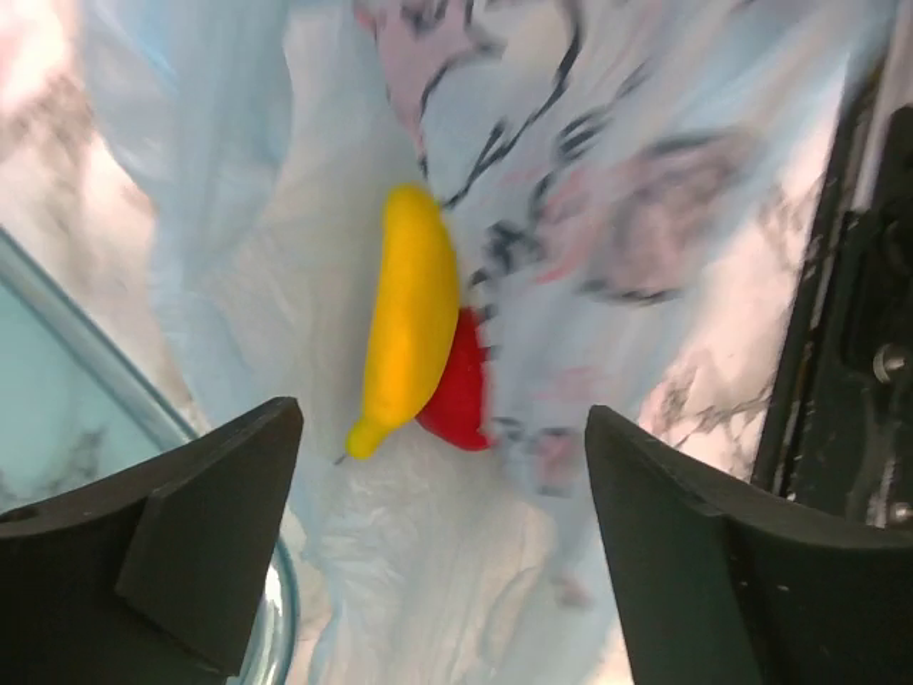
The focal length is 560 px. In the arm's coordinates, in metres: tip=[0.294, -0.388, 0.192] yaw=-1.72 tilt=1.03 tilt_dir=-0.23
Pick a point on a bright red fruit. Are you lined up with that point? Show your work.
Bright red fruit: at (451, 414)
Going straight down, the gripper lands at: (408, 428)
Gap right in the image ≈ 0.018 m
Gap up in the image ≈ 0.006 m
Image right, in the arm's axes = (cos(yaw), sin(yaw)) = (cos(-1.72), sin(-1.72)) = (-0.149, -0.989)
Image up, in the arm's axes = (-sin(yaw), cos(yaw)) = (0.989, -0.149)
Move = gap right × image right + gap up × image up = 0.018 × (-0.149, -0.989) + 0.006 × (0.989, -0.149) = (0.003, -0.019) m
New position = tip + move = (0.294, -0.388) + (0.003, -0.019) = (0.297, -0.407) m
Length of the move = √(0.003² + (-0.019)²) = 0.019 m
Lined up (within 0.02 m)? 0.019 < 0.02, so yes
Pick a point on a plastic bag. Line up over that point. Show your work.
Plastic bag: at (430, 538)
Going straight down, the gripper lands at: (408, 428)
Gap right in the image ≈ 0.014 m
Gap up in the image ≈ -0.064 m
Image right, in the arm's axes = (cos(yaw), sin(yaw)) = (cos(-1.72), sin(-1.72)) = (-0.149, -0.989)
Image up, in the arm's axes = (-sin(yaw), cos(yaw)) = (0.989, -0.149)
Move = gap right × image right + gap up × image up = 0.014 × (-0.149, -0.989) + (-0.064) × (0.989, -0.149) = (-0.065, -0.004) m
New position = tip + move = (0.294, -0.388) + (-0.065, -0.004) = (0.229, -0.392) m
Length of the move = √((-0.065)² + (-0.004)²) = 0.065 m
Lined up before moving (within 0.02 m)? 0.065 ≥ 0.02, so no
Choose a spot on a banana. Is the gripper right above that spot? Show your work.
Banana: at (417, 307)
Going straight down, the gripper lands at: (408, 428)
Gap right in the image ≈ -0.001 m
Gap up in the image ≈ 0.051 m
Image right, in the arm's axes = (cos(yaw), sin(yaw)) = (cos(-1.72), sin(-1.72)) = (-0.149, -0.989)
Image up, in the arm's axes = (-sin(yaw), cos(yaw)) = (0.989, -0.149)
Move = gap right × image right + gap up × image up = -0.001 × (-0.149, -0.989) + 0.051 × (0.989, -0.149) = (0.051, -0.007) m
New position = tip + move = (0.294, -0.388) + (0.051, -0.007) = (0.345, -0.395) m
Length of the move = √(0.051² + (-0.007)²) = 0.051 m
Lined up (within 0.02 m)? 0.051 ≥ 0.02, so no
